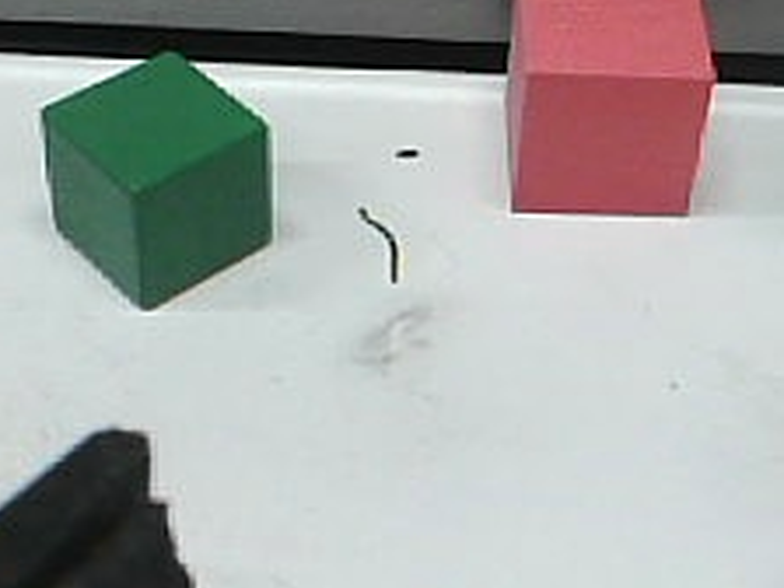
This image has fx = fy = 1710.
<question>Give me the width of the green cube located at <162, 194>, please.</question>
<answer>Approximately 72mm</answer>
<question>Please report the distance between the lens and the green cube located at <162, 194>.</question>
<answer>Approximately 492mm</answer>
